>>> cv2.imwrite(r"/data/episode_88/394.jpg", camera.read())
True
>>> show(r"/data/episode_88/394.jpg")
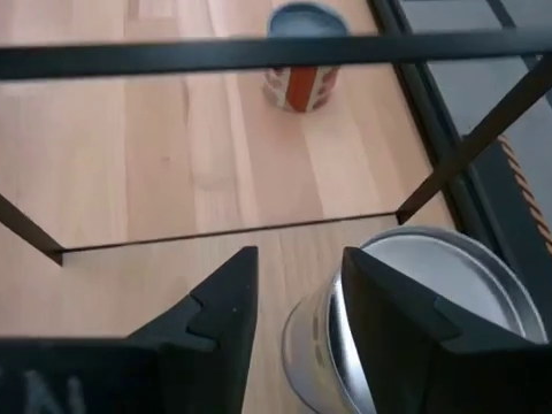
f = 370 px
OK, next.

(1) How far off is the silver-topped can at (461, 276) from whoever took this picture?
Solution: 12.4 centimetres.
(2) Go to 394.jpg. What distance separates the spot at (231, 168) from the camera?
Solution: About 28.6 centimetres.
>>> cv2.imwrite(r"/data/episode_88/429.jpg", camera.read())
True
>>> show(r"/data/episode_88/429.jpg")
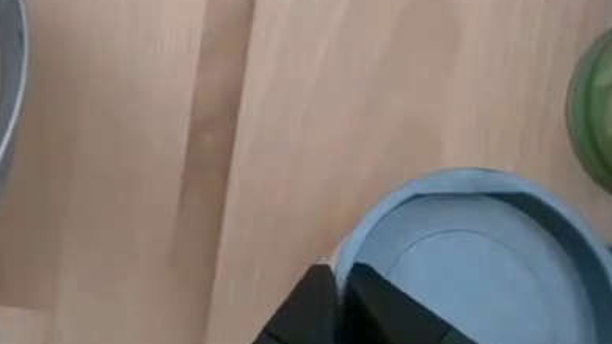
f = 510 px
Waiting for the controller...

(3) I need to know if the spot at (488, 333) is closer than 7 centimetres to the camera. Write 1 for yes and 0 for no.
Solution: 0
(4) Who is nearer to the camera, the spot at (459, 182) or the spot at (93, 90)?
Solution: The spot at (459, 182) is closer to the camera.
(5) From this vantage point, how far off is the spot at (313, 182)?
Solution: 16.9 centimetres, roughly.
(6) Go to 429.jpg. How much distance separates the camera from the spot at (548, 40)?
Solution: I'd say 18.3 centimetres.
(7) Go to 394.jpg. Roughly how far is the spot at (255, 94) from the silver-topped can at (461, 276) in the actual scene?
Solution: My estimate is 24.1 centimetres.
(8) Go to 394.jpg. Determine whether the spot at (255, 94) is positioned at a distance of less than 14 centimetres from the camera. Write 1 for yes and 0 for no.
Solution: 0
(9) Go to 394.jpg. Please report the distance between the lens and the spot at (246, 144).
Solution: Approximately 29.6 centimetres.
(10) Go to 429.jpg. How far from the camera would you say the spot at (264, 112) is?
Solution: 17.0 centimetres, roughly.
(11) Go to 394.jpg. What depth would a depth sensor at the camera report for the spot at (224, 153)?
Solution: Close to 29.1 centimetres.
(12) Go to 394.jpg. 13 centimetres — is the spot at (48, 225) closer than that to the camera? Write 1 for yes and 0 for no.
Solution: 0
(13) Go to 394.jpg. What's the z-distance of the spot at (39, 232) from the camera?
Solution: The spot at (39, 232) sits about 17.1 centimetres away.
